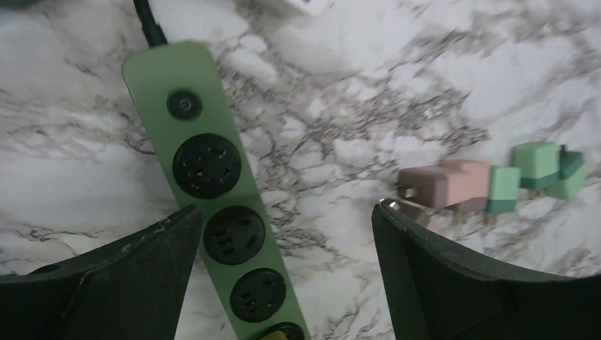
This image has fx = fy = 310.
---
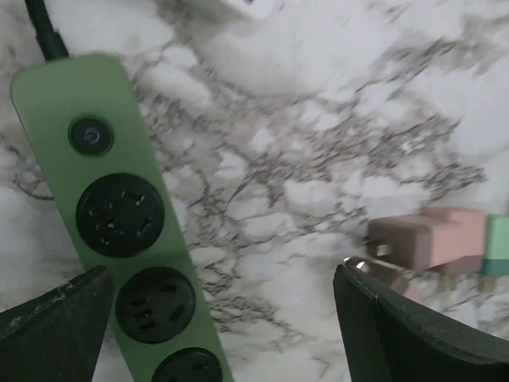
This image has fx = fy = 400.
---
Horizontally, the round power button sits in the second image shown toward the left.
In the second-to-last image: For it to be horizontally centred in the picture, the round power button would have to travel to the right.
